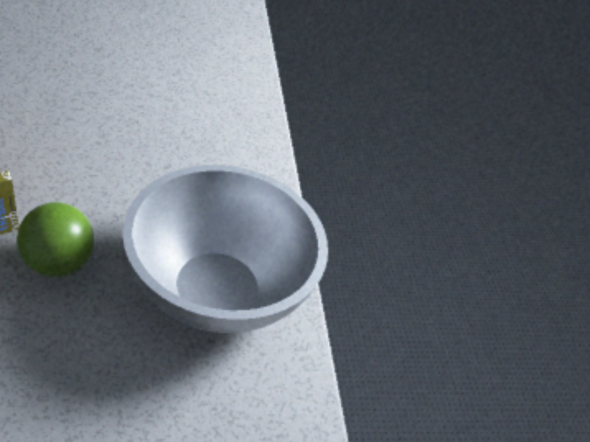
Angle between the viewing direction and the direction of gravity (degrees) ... 45
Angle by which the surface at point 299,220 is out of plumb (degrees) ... 14
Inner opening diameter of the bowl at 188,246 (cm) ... 9.6
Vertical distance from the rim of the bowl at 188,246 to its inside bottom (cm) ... 4.2
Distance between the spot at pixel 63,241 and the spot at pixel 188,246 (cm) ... 7.5
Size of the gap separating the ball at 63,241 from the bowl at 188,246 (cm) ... 2.0
